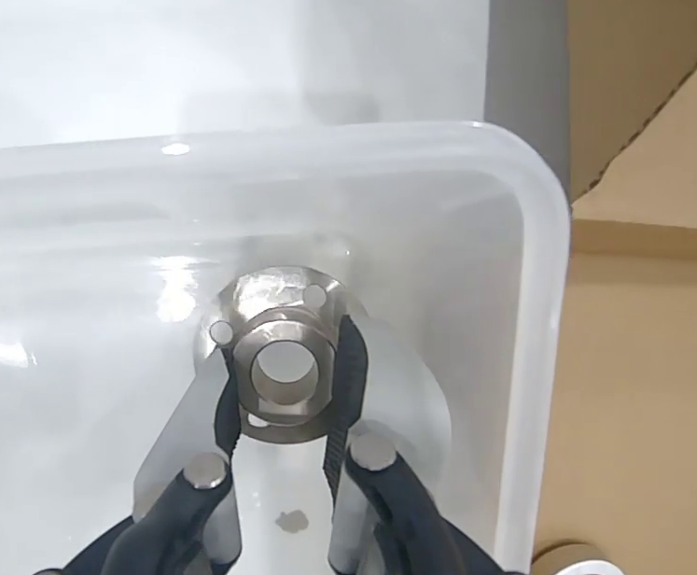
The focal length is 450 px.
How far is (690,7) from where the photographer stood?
7.5 cm

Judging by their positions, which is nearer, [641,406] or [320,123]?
[320,123]

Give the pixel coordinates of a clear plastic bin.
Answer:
(540,213)

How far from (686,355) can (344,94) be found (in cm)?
19.1

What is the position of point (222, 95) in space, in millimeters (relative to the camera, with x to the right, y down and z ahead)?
(-46, -68, 163)

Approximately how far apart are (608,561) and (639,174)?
18.2 centimetres

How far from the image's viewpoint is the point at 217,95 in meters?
0.163

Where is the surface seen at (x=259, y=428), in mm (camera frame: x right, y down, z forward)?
(-26, 42, 126)

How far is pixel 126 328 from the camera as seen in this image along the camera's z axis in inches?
6.60

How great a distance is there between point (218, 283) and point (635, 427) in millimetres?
200

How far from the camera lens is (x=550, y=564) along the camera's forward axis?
0.667 feet

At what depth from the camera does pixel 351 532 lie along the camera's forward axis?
0.278 feet

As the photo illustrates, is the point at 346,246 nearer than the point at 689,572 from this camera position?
Yes

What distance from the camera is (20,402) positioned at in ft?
0.537

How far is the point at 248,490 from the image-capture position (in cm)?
18.4

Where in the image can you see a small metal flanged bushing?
[281,376]

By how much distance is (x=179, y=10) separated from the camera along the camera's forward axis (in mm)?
157

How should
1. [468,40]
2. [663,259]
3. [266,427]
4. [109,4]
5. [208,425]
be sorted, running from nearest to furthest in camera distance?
[208,425] → [266,427] → [109,4] → [468,40] → [663,259]

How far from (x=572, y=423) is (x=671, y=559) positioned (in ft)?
0.345
